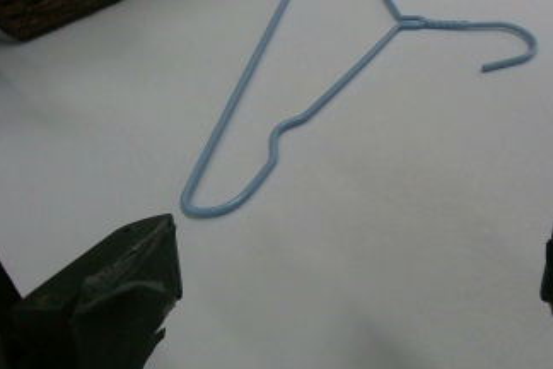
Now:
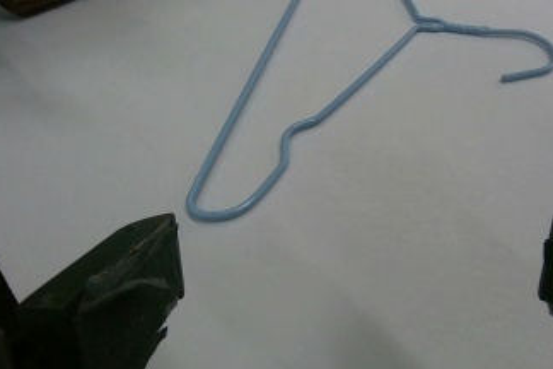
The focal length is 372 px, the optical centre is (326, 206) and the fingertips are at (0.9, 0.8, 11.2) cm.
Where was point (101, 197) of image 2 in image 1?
[100, 201]
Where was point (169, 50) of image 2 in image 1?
[162, 61]
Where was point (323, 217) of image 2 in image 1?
[313, 208]
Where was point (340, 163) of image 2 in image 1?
[327, 156]
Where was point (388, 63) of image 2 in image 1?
[372, 61]
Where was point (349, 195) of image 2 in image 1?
[337, 186]
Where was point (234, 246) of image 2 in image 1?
[228, 240]
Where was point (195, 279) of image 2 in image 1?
[193, 279]
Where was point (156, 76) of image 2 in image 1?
[149, 86]
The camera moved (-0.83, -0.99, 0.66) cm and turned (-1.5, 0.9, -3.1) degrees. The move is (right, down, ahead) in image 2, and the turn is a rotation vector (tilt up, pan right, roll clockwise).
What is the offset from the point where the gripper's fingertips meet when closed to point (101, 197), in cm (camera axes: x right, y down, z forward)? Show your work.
Same point in image 1: (100, 201)
Lens distortion: small
Without the rotation = (100, 201) rotated by (1.5, -0.9, 3.1) degrees = (93, 179)
Disparity in y = 179 - 197 = -18 px
Pixels from centre = 179 - 206 = -27 px
Depth = (focal length · move down - pixels from centre · move ahead) / disparity = (372 · (-0.99) - (-27) · 0.66) / (-18) = (-368.28 - (-17.82)) / (-18) = -350.46 / (-18) = 19.5 cm
Right of the camera = (x - centre x) · depth / focal length = (101 - 326) · 19.5 / 372 = -11.8 cm
Down from the camera = (y - centre y) · depth / focal length = (197 - 206) · 19.5 / 372 = -0.5 cm
Offset = (right, down, depth) - fingertips = (-11.8, -0.5, 19.5) - (0.9, 0.8, 11.2) = (-12.7, -1.3, 8.3) cm
If I closed now, would that point be between the fingertips? no
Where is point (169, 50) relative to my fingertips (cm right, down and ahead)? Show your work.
Same point in image 1: (162, 61)
Lens distortion: small
Without the rotation = (162, 61) rotated by (1.5, -0.9, 3.1) degrees = (162, 40)
Disparity in y = 40 - 50 = -10 px
Pixels from centre = 40 - 206 = -166 px
Depth = (focal length · move down - pixels from centre · move ahead) / disparity = (372 · (-0.99) - (-166) · 0.66) / (-10) = (-368.28 - (-109.56)) / (-10) = -258.72 / (-10) = 25.9 cm
Right of the camera = (x - centre x) · depth / focal length = (169 - 326) · 25.9 / 372 = -10.9 cm
Down from the camera = (y - centre y) · depth / focal length = (50 - 206) · 25.9 / 372 = -10.9 cm
Offset = (right, down, depth) - fingertips = (-10.9, -10.9, 25.9) - (0.9, 0.8, 11.2) = (-11.8, -11.7, 14.7) cm
If I closed now, would that point be between the fingertips? no
